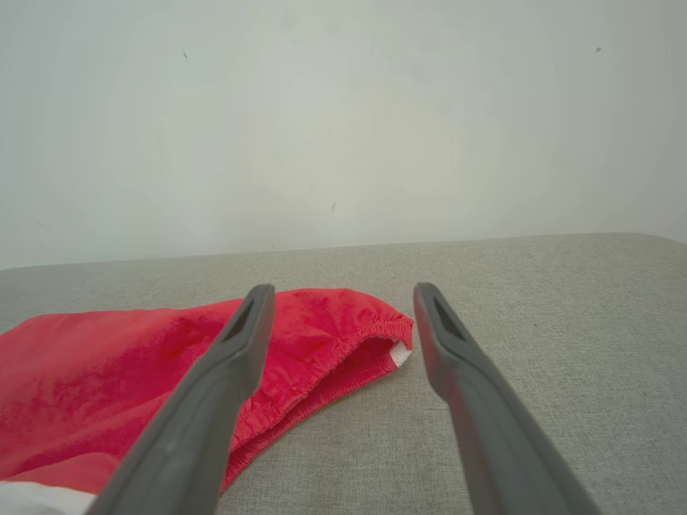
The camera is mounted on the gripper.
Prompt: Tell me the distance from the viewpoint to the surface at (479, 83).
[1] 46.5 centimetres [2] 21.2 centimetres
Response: 1

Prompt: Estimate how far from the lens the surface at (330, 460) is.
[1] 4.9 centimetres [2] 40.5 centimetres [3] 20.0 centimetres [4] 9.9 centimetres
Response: 3

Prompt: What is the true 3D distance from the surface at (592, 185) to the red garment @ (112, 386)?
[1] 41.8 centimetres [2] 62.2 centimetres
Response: 2

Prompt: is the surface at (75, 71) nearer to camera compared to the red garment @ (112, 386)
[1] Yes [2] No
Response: 2

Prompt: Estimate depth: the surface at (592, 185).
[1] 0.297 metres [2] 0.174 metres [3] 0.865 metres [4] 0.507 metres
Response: 4

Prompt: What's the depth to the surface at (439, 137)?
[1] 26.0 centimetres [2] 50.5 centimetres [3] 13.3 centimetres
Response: 2

